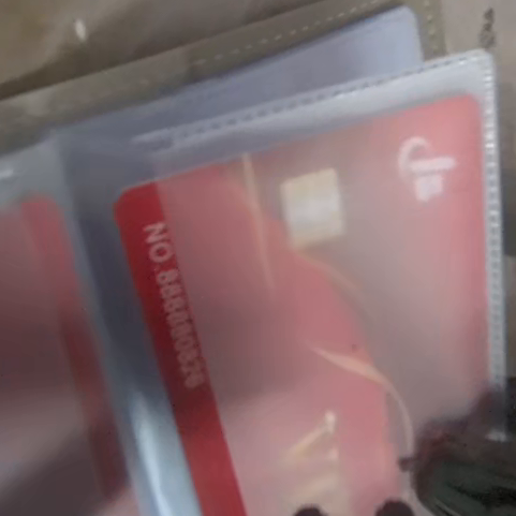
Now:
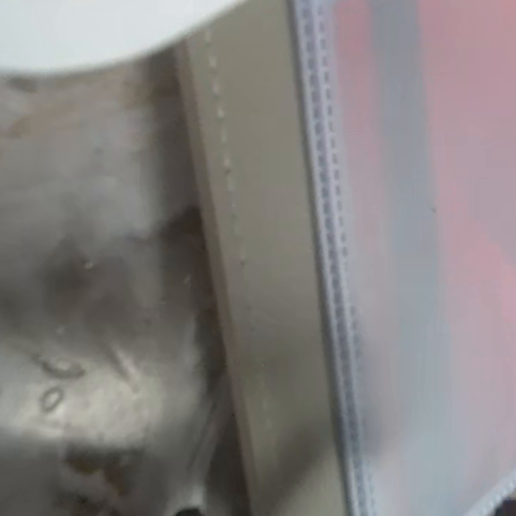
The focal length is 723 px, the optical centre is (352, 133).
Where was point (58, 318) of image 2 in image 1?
out of view
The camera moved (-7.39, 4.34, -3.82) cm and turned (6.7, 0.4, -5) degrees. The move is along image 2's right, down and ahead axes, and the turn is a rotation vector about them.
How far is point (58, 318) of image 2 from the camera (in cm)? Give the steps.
Match in image 1: out of view, so can't triangulate
Depth: about 9.0 cm
